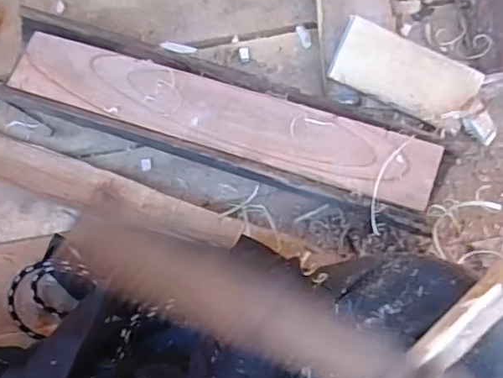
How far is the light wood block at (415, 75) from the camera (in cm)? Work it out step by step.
Edges: (343, 34), (478, 95)
Actual size ~ 14.2 cm
Apparent size = sqrt((478 - 343)**2 + (95 - 34)**2) = 148 px
Focal length ~ 550 px
Depth = focal length * actual size / apparent size = 550 * 14.2 / 148 = 52.8 cm
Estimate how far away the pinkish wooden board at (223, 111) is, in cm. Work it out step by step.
Edges: (20, 59), (435, 180)
Actual size ~ 38.1 cm
Apparent size = sqrt((435 - 20)**2 + (180 - 59)**2) = 432 px
Depth = focal length * actual size / apparent size = 550 * 38.1 / 432 = 48.5 cm
